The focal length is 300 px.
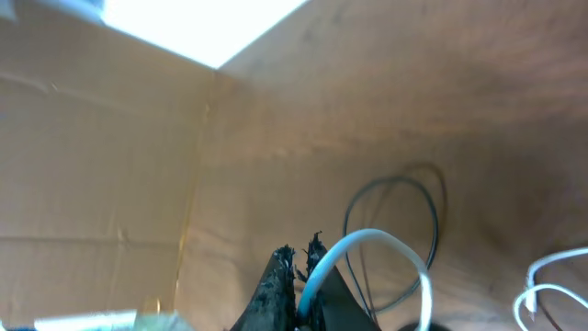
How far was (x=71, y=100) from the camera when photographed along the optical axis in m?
0.80

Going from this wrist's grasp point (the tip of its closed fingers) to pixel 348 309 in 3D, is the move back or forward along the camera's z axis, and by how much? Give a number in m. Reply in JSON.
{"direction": "back", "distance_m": 0.033}

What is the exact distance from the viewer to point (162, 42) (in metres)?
0.94

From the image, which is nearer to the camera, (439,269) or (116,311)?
(439,269)

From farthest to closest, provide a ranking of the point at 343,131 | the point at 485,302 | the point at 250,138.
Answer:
the point at 250,138 → the point at 343,131 → the point at 485,302

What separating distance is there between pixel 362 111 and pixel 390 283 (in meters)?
0.24

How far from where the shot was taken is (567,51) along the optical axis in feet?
0.87

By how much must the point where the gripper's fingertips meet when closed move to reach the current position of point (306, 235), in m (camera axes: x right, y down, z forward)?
(0.025, 0.084, 0.400)

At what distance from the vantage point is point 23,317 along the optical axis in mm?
726

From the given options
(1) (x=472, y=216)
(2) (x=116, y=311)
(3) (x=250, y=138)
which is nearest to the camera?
(1) (x=472, y=216)

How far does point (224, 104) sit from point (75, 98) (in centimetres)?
40.0

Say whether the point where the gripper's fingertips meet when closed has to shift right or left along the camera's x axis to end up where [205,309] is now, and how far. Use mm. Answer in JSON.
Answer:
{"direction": "left", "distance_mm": 214}

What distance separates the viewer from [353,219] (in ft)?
1.39

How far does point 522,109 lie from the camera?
28.3 centimetres

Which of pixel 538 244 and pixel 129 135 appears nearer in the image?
pixel 538 244

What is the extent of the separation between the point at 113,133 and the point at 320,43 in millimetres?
653

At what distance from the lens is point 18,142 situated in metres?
0.74

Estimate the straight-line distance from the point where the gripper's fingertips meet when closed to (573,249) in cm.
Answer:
26.9

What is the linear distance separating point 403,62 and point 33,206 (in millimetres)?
905

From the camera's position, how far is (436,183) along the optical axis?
0.34 meters

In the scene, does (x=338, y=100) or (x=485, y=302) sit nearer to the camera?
(x=485, y=302)

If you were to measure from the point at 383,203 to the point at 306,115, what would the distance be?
242 mm

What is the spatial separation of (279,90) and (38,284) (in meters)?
0.77

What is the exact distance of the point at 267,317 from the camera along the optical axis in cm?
6.0

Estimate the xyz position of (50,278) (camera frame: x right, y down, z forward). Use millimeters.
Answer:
(-617, 292, 755)

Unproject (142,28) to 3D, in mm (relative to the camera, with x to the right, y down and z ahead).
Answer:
(-442, -402, 880)

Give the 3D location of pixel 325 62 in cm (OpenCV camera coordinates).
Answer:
(6.3, -18.7, 54.5)
